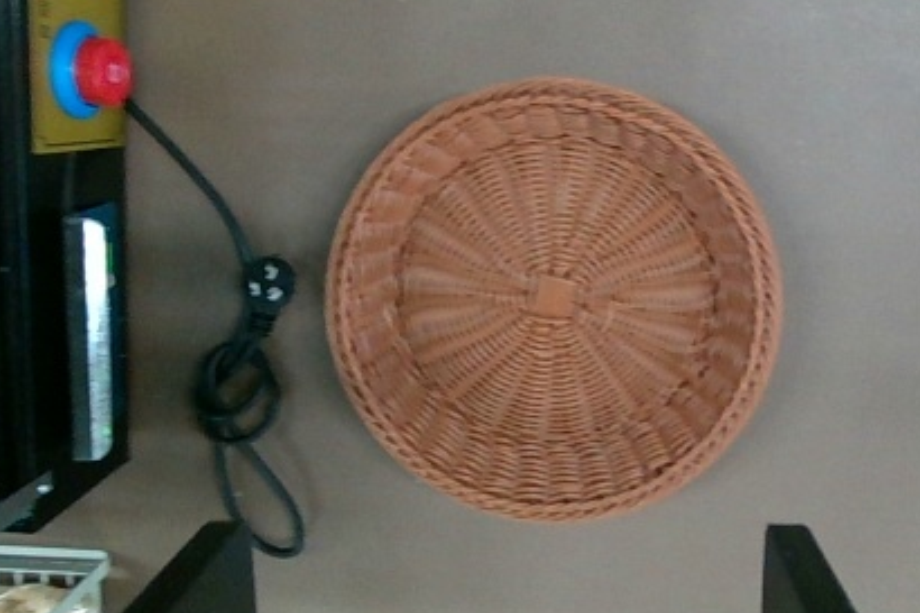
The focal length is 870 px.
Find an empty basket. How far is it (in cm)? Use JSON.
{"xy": [550, 297], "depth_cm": 59.8}
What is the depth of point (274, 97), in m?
0.592
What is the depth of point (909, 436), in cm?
63.0
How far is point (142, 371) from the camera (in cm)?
62.9
